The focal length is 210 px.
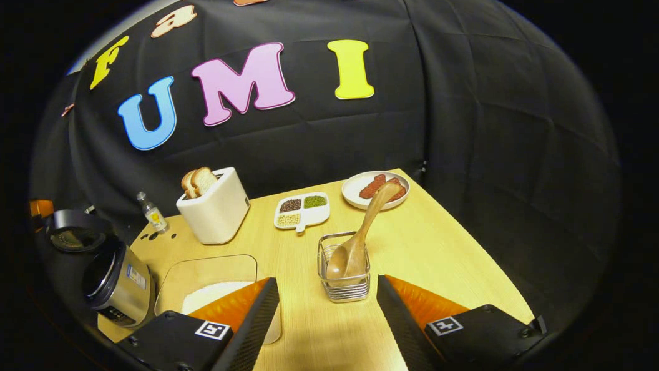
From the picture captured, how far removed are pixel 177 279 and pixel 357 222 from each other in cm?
50.8

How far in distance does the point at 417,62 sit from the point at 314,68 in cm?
49.7

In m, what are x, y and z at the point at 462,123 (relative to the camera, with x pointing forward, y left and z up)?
(0.676, -0.565, 0.303)

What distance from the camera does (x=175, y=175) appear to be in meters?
0.642

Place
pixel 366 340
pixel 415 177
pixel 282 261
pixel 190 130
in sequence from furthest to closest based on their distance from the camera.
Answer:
1. pixel 415 177
2. pixel 190 130
3. pixel 282 261
4. pixel 366 340

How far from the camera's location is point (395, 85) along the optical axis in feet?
2.427

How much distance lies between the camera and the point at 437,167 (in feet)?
2.874

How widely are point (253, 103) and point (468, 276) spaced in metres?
0.832

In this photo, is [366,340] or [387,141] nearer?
[366,340]

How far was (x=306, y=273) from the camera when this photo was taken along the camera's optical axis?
0.367m

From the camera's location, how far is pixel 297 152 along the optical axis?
30.17 inches

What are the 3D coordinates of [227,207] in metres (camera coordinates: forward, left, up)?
(0.506, 0.284, -0.066)

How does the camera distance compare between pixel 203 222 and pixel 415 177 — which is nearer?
pixel 203 222

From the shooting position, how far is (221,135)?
25.45 inches

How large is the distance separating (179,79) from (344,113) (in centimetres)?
69.4

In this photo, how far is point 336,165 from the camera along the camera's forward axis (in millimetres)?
839

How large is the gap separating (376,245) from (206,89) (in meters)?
0.784

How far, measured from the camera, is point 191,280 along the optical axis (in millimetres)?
348

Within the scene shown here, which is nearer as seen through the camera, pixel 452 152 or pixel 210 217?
pixel 210 217

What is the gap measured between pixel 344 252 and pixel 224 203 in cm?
37.3

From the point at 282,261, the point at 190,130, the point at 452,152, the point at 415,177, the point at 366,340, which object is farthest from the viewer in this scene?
the point at 415,177

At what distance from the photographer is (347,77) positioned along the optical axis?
68.5cm

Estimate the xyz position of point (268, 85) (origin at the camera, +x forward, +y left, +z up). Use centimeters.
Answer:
(61.8, 21.6, 41.5)
